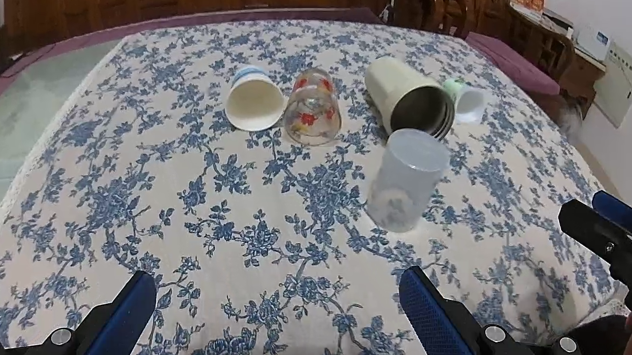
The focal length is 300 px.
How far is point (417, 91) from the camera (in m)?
0.35
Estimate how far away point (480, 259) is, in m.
0.25
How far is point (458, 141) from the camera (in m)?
0.37
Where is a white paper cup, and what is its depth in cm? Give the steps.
Position in the image: (255, 101)
Endpoints: (232, 79), (272, 125)
Size in pixels = sqrt((272 - 232)^2 + (125 - 79)^2) = 61 px
True size ≈ 7.6 cm
Depth = focal length * true size / size in pixels = 300 * 7.6 / 61 = 37.4 cm
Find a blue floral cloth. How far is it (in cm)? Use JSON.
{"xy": [278, 319], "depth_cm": 21.8}
